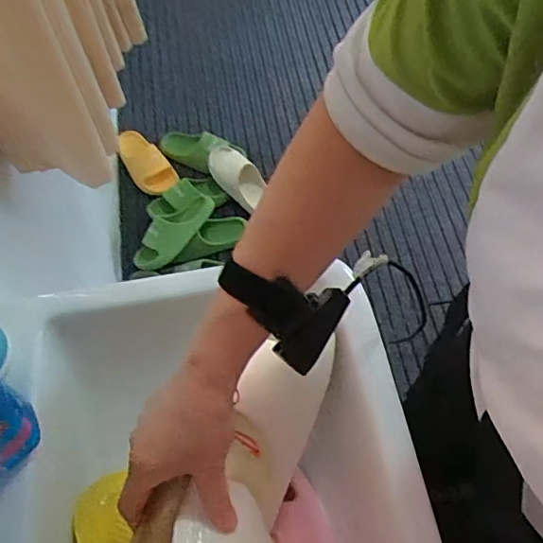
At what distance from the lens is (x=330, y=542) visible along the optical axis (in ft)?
1.595

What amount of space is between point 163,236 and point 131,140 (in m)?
0.410

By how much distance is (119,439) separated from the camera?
59.5 centimetres

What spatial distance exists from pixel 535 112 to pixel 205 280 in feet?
1.321

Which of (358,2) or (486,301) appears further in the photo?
(358,2)

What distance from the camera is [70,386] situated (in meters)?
0.563

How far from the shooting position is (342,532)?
489mm

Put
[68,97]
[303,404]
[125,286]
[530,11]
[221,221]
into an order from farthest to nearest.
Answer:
[221,221] > [68,97] > [125,286] > [303,404] > [530,11]

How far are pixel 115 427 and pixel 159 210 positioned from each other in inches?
37.54

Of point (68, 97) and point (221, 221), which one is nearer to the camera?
point (68, 97)

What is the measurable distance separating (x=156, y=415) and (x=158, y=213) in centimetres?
113.5

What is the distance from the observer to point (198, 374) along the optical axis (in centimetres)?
37.5

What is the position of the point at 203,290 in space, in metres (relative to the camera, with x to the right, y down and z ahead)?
(-0.071, 0.020, 0.559)

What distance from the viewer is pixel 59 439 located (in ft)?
1.824

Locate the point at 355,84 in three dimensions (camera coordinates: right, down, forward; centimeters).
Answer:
(5.0, -11.1, 31.5)

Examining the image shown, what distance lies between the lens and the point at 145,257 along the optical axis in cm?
138.3

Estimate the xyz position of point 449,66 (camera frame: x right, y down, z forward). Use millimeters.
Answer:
(87, -100, 258)

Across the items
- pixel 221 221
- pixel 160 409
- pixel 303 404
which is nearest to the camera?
pixel 160 409

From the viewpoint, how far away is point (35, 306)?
1.807ft

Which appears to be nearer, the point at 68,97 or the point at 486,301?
the point at 486,301

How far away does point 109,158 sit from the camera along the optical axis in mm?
806

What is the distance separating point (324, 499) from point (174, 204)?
1.099 metres

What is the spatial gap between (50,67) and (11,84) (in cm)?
5.4
